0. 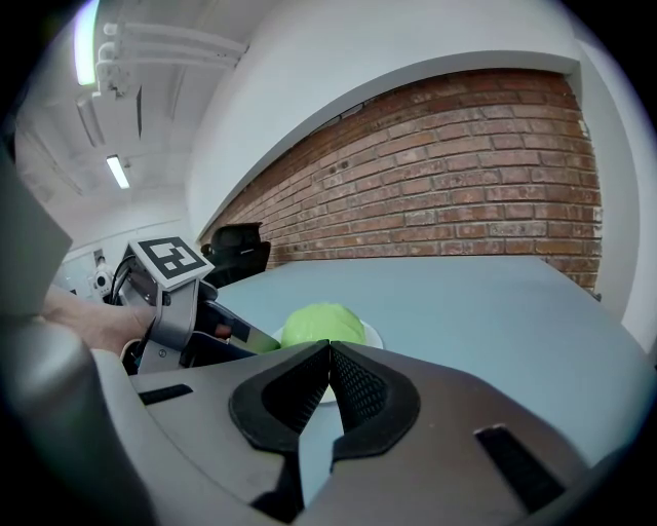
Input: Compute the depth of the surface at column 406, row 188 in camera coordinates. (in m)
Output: 0.507 metres
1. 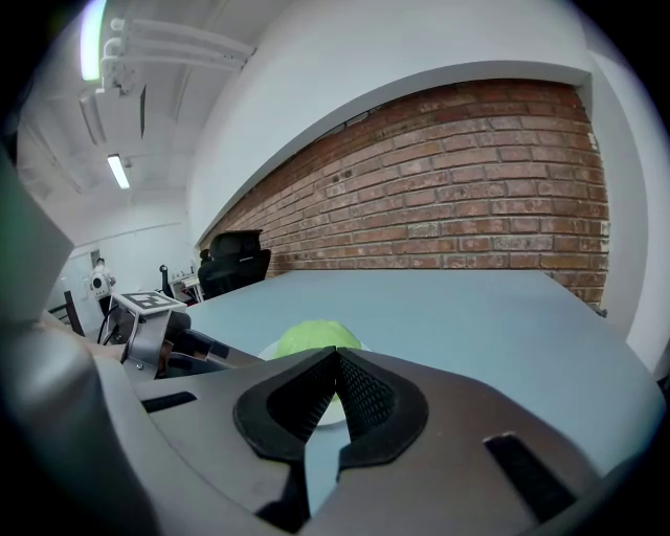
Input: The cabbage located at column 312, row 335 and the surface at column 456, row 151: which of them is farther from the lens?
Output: the surface at column 456, row 151
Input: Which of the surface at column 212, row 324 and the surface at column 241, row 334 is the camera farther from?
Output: the surface at column 212, row 324
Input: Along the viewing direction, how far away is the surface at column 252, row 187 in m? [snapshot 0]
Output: 1.111 metres
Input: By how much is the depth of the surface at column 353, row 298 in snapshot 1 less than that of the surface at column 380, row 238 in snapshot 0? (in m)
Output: 0.207 metres
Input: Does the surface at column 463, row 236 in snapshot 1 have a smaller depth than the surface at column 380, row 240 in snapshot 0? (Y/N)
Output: Y
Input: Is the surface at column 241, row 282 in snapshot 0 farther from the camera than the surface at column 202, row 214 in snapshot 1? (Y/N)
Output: N
